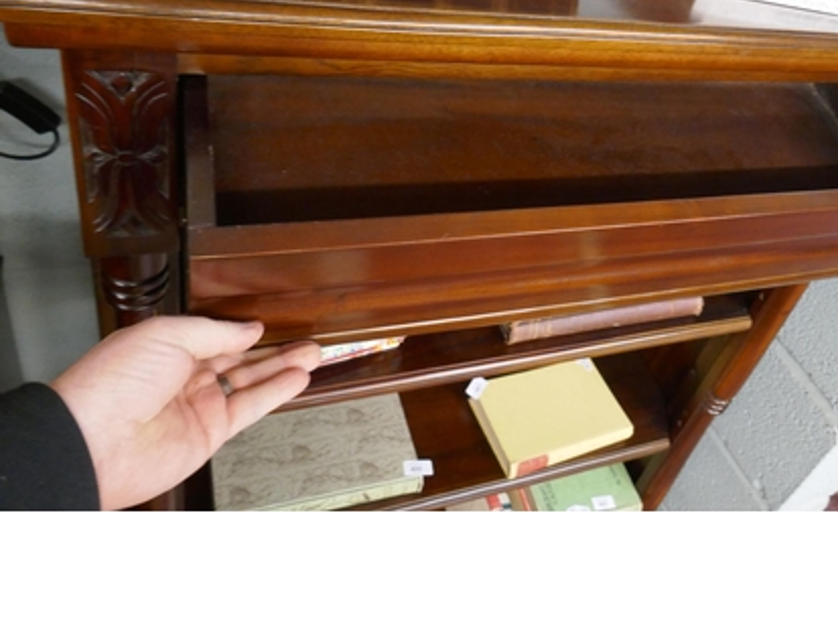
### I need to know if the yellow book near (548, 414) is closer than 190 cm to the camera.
Yes

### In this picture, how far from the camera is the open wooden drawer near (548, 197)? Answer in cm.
82.0 cm from the camera.

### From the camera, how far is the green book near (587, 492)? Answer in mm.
Roughly 1243 mm.

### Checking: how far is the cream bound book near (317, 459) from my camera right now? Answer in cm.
It's roughly 102.9 cm from the lens.

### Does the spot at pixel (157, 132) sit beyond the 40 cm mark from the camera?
Yes

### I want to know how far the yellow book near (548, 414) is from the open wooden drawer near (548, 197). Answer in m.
0.363 m

